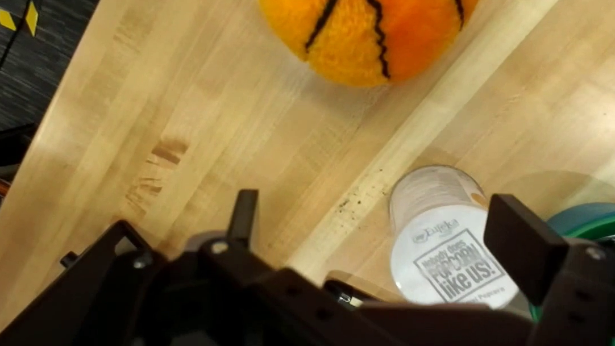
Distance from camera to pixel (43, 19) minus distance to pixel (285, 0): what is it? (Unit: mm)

1126 millimeters

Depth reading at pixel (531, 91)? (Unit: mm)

309 millimeters

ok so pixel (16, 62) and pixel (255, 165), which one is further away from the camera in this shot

pixel (16, 62)

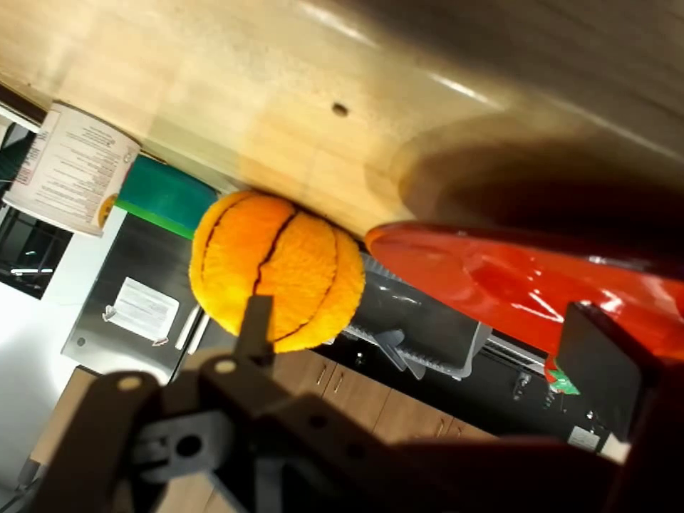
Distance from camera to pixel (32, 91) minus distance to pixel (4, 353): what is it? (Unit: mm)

-3269 millimeters

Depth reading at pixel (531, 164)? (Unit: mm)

141 millimeters

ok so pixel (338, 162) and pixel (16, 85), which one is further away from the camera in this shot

pixel (16, 85)

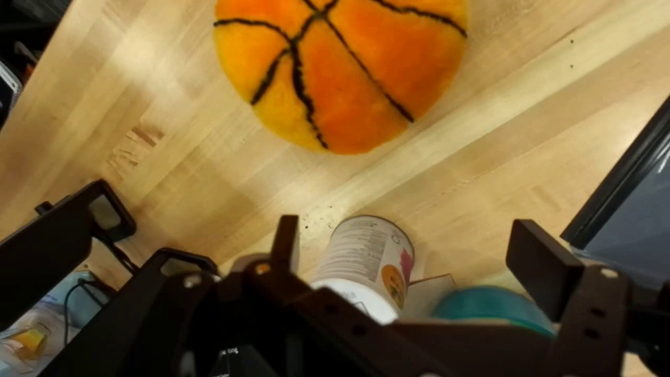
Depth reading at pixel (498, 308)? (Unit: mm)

286 millimeters

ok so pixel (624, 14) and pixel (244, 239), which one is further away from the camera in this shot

pixel (244, 239)

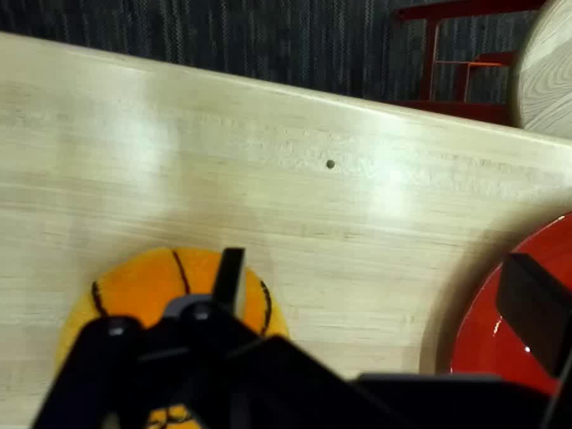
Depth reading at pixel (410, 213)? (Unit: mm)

344 millimeters

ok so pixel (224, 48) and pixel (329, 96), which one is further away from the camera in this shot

pixel (224, 48)

